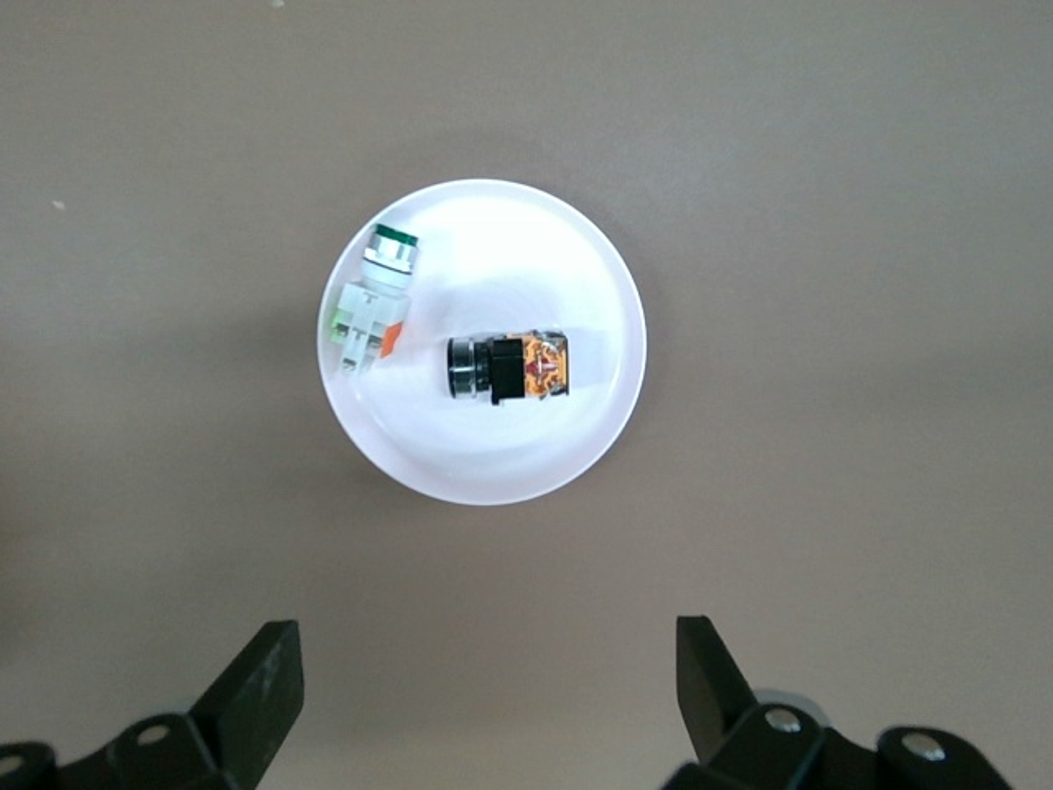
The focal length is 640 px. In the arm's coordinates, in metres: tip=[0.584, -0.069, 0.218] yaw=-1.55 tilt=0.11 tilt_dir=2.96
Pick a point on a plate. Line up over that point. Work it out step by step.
Plate: at (510, 259)
Spot straight below the gripper: (516, 413)
Gap right in the picture ≈ -0.001 m
Gap up in the picture ≈ 0.091 m
Picture right, in the arm's axes = (cos(yaw), sin(yaw)) = (cos(-1.55), sin(-1.55)) = (0.021, -1.000)
Picture up, in the arm's axes = (-sin(yaw), cos(yaw)) = (1.000, 0.021)
Move = gap right × picture right + gap up × picture up = -0.001 × (0.021, -1.000) + 0.091 × (1.000, 0.021) = (0.091, 0.003) m
Goal = tip + move = (0.584, -0.069) + (0.091, 0.003) = (0.675, -0.066) m
Distance to move = √(0.091² + 0.003²) = 0.091 m
Lined up before the move (within 0.02 m)? 0.091 ≥ 0.02, so no
